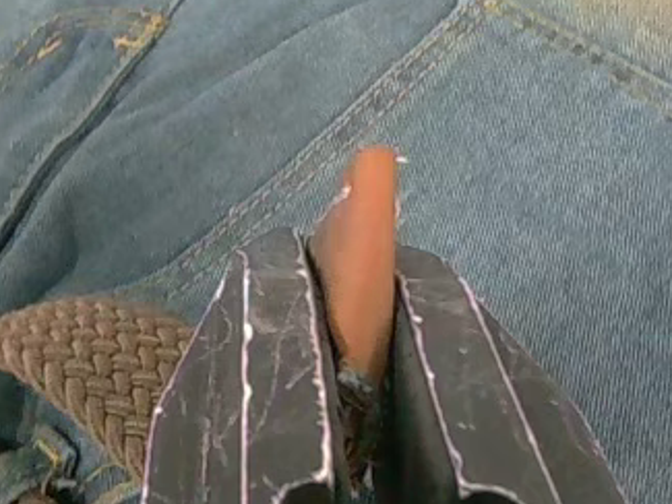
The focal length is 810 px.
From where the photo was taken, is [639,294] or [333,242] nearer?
[333,242]

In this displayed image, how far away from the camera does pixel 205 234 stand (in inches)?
8.63

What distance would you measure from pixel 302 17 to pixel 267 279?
0.191m

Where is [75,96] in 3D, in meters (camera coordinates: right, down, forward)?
(-0.081, -0.048, 0.246)

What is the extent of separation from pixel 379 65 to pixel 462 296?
172 millimetres

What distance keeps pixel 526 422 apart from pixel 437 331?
1.1 cm

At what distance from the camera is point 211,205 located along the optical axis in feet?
0.735

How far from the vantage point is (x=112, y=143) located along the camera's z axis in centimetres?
23.5

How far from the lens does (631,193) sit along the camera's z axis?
21.5 centimetres

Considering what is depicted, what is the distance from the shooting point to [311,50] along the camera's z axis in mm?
245

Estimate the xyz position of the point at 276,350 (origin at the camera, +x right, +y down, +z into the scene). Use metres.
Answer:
(-0.005, 0.008, 0.070)

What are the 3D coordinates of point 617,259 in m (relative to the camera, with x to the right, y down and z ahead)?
(0.069, 0.002, 0.208)

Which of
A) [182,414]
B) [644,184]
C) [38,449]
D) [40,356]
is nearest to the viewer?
[182,414]

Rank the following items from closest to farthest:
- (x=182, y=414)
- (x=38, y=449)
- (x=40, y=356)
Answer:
(x=182, y=414) < (x=40, y=356) < (x=38, y=449)

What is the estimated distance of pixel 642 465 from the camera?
0.187 metres

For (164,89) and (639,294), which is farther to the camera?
(164,89)

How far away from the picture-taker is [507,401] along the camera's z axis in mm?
70

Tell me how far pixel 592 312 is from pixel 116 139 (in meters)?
0.138

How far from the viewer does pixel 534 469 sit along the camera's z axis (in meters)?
0.065

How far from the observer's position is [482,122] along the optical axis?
0.753 feet

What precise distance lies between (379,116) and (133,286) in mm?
84

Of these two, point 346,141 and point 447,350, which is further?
point 346,141

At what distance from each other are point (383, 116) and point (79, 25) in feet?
0.358
